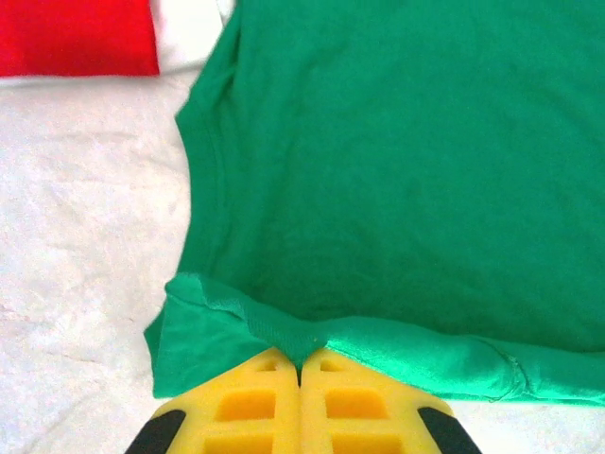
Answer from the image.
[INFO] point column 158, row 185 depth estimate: 280 mm
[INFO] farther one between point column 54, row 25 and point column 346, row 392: point column 54, row 25
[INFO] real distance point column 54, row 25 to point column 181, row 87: 91 mm
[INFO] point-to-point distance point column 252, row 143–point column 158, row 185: 79 mm
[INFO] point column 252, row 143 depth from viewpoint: 275 mm
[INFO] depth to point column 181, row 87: 284 mm
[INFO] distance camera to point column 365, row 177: 282 mm
